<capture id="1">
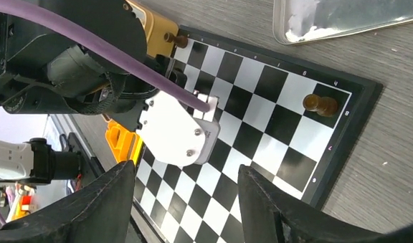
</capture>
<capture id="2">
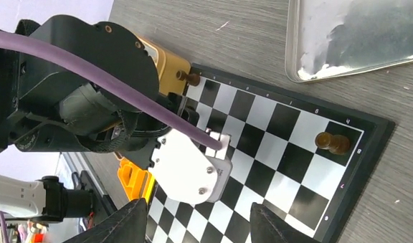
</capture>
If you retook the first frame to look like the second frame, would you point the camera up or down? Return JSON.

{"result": "up"}

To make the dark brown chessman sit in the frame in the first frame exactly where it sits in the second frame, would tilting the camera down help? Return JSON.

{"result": "no"}

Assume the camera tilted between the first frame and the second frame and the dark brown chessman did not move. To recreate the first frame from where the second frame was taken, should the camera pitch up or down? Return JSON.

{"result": "down"}

